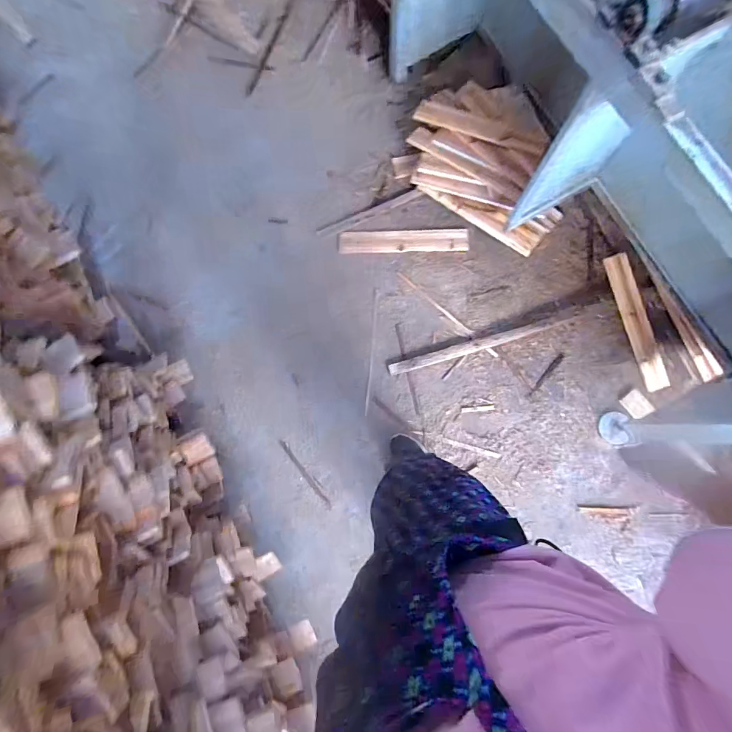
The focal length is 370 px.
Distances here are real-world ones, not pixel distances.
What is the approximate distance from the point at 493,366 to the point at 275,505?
0.94m

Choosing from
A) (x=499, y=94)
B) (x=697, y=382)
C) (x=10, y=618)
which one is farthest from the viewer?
(x=499, y=94)

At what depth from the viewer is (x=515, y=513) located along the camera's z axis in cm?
129.6

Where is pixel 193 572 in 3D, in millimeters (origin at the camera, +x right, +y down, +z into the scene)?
(-421, 505, 891)

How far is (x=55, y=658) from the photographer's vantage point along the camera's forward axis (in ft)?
1.54

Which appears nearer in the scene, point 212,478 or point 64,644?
point 64,644

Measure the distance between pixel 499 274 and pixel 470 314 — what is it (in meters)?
0.20

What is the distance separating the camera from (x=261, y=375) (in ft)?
4.79

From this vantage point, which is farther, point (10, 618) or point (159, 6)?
point (159, 6)

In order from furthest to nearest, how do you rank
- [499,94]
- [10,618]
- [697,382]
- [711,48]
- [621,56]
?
[499,94]
[697,382]
[711,48]
[621,56]
[10,618]

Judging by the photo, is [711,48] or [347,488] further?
[347,488]

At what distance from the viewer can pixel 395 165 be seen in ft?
4.80

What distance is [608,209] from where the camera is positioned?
51.64 inches

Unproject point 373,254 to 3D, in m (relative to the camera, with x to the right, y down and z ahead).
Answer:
(0.028, -0.431, 1.462)

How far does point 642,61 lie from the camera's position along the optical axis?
0.67 metres

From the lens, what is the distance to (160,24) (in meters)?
1.61

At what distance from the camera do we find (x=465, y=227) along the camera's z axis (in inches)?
56.49

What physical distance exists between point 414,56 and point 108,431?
1614mm

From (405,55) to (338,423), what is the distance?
137.6 cm

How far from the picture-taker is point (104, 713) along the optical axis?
48.1 cm

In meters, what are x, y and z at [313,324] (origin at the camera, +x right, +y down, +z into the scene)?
(-0.204, -0.159, 1.459)

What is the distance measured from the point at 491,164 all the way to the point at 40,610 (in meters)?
1.63

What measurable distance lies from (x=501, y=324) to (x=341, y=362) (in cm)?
60.6
